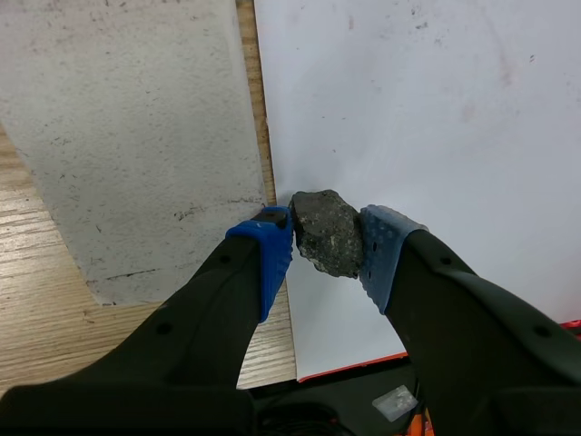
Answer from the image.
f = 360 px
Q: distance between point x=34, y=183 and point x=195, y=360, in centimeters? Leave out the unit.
6.3

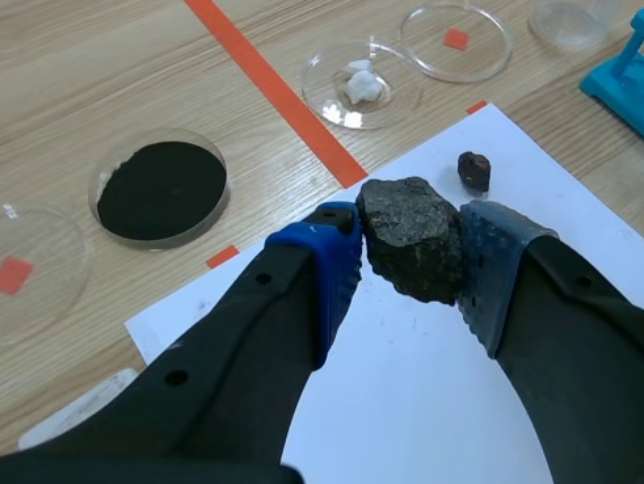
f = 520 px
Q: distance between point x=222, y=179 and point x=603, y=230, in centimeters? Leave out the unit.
25.0

